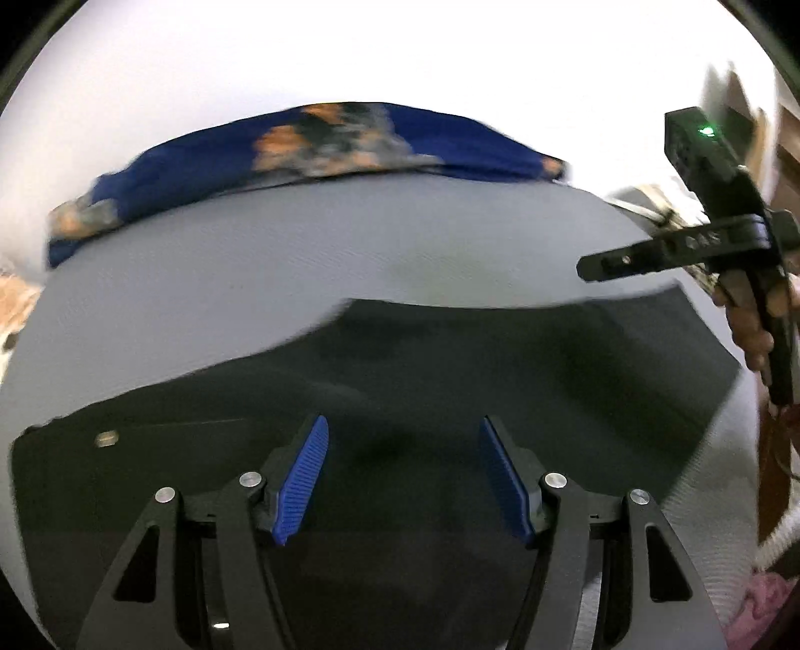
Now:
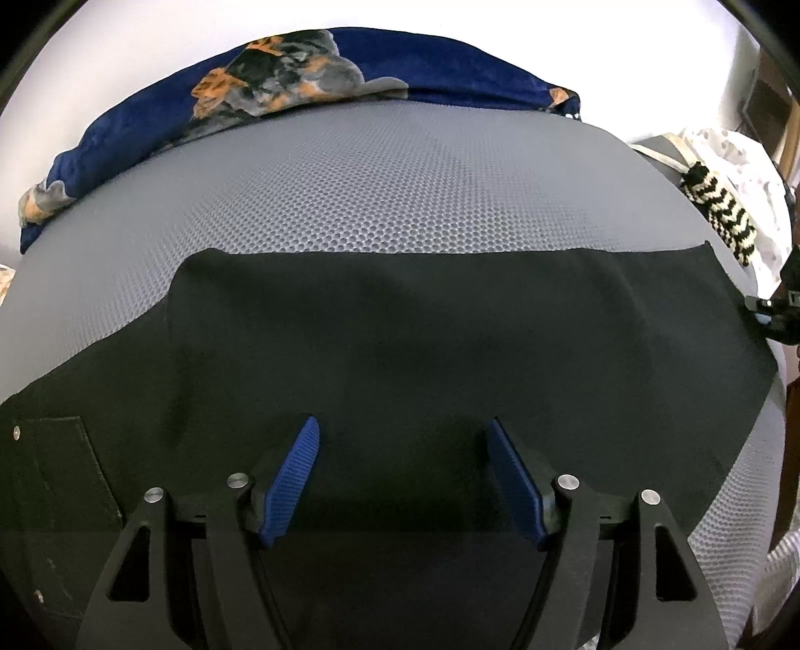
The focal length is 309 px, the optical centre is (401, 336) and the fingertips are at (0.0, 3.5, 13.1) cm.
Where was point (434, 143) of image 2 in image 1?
[457, 212]
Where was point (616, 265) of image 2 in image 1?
[607, 309]
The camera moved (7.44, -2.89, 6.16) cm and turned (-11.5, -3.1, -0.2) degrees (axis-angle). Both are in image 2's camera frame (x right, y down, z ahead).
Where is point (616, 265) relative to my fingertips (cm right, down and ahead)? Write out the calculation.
Match in image 1: (607, 309)
Lens distortion: too large to triangulate
Estimated depth ≈ 18.8 cm
Right of the camera ≈ 16.3 cm
Down from the camera ≈ -5.4 cm
From the fingertips = (right, down, depth) − fingertips = (16.3, -5.4, 18.8) − (0.0, 3.5, 13.1) = (16.3, -8.9, 5.7) cm
Between the fingers? no
